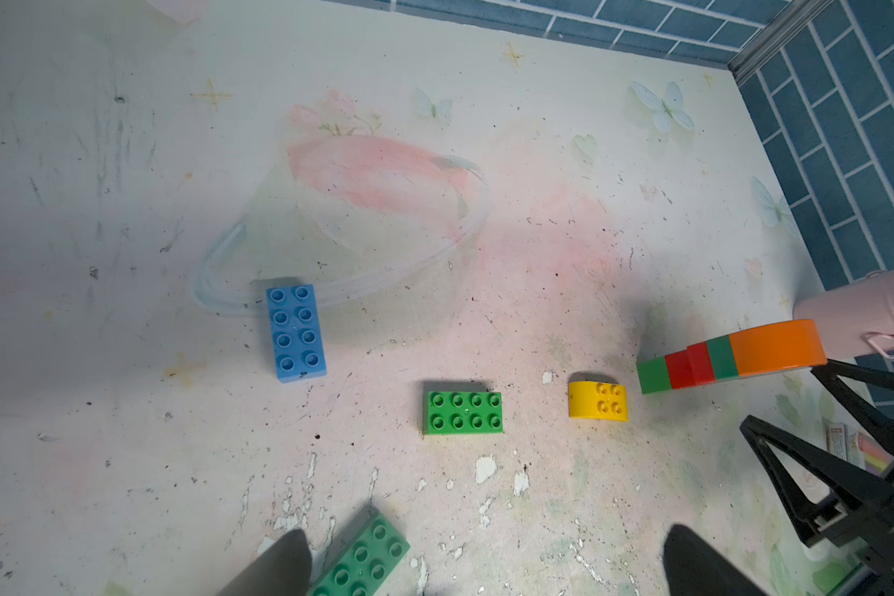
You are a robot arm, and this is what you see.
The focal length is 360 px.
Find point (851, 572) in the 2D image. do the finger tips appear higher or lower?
higher
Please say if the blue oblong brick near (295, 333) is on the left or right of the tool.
left
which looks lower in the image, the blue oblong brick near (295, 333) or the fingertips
the fingertips
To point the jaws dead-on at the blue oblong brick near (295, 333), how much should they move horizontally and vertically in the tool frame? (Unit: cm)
left: 13.8 centimeters / down: 3.4 centimeters
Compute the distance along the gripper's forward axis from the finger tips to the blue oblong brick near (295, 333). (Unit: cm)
16.9 centimeters
